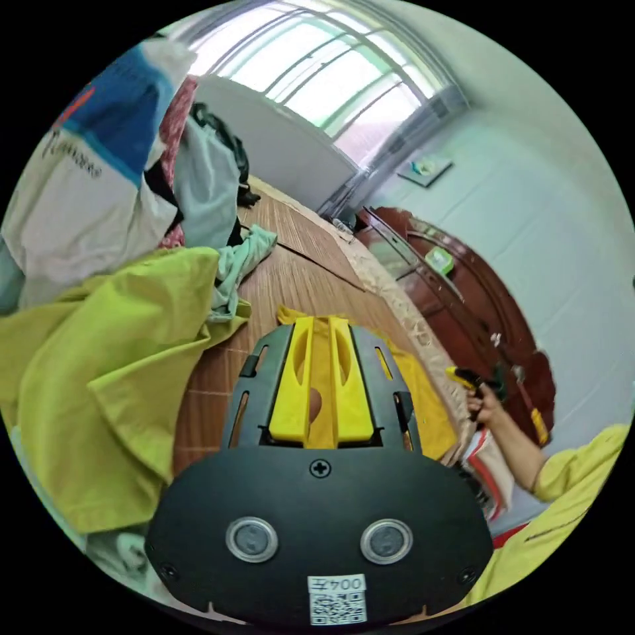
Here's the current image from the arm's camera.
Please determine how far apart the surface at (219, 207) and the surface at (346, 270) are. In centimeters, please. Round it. Around 61 cm.
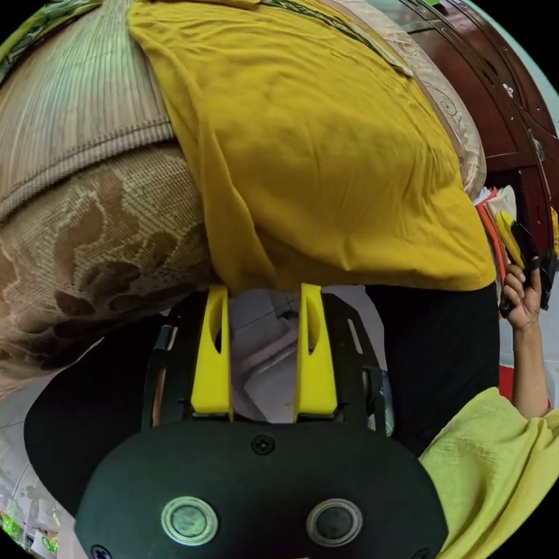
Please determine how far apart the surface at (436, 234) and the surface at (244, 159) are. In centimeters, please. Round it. Around 25 cm.
